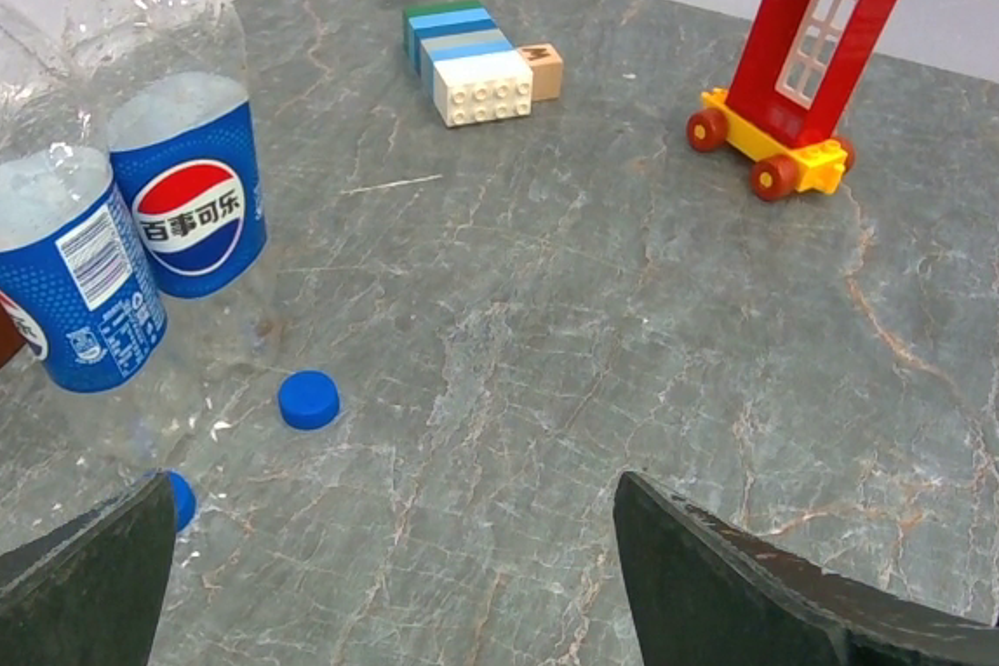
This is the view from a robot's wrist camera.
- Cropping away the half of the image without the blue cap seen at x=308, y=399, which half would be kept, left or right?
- left
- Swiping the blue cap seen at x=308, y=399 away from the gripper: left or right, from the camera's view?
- left
